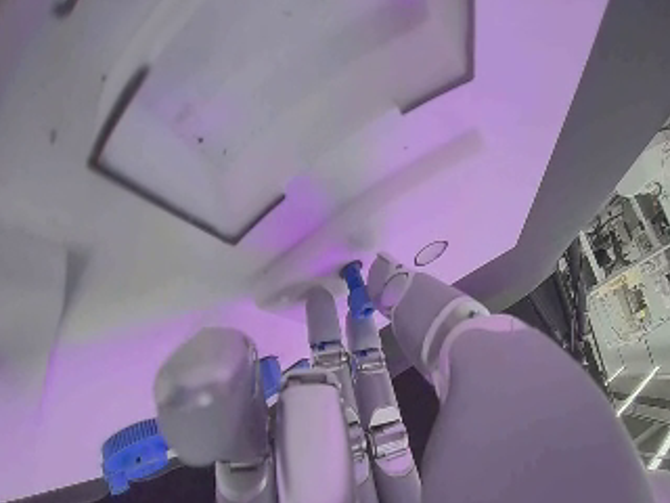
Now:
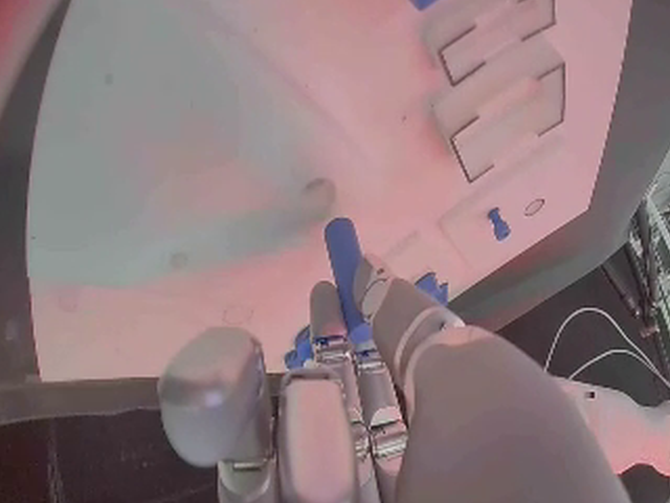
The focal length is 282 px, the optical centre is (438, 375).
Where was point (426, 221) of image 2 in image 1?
[225, 301]
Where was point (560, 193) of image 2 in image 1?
[477, 230]
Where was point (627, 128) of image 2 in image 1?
[588, 140]
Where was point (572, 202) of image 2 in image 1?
[496, 239]
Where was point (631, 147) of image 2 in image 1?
[586, 169]
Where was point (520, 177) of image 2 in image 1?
[400, 209]
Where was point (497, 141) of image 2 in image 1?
[282, 140]
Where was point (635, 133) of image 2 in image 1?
[597, 148]
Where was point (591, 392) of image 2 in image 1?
hidden
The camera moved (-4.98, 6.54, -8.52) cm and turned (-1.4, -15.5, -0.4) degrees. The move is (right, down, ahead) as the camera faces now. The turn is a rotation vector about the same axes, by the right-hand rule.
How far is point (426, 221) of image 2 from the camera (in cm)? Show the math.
Same point in image 1: (225, 301)
Lens distortion: too large to triangulate
Depth ~ 20.1 cm
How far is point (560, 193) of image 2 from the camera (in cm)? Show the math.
Same point in image 1: (477, 230)
Lens distortion: too large to triangulate
Depth ~ 24.6 cm
